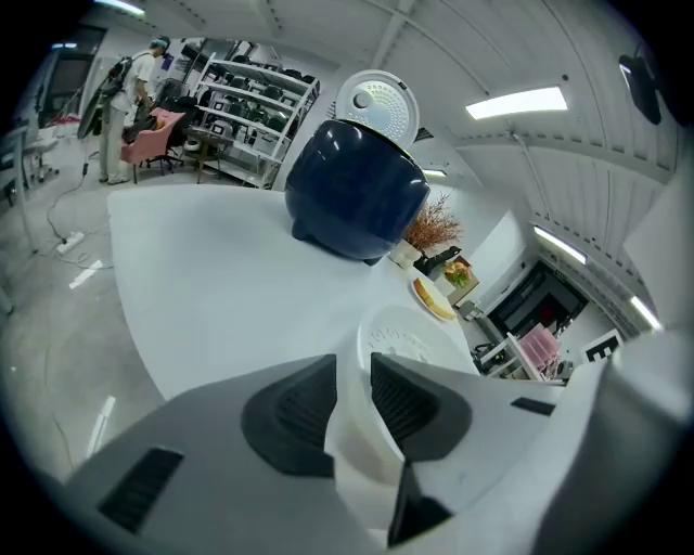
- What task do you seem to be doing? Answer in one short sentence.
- You seem to be handling a white dish at a white table with your gripper.
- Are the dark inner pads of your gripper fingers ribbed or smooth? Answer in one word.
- Ribbed
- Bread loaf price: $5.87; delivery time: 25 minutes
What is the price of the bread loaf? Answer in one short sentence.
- The bread loaf costs $5.87.
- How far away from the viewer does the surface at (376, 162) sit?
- 20.4 cm
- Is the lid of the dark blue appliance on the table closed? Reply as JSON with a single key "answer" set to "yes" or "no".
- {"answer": "no"}
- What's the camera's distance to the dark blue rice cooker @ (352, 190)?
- 22.3 cm
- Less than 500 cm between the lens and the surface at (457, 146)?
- Yes
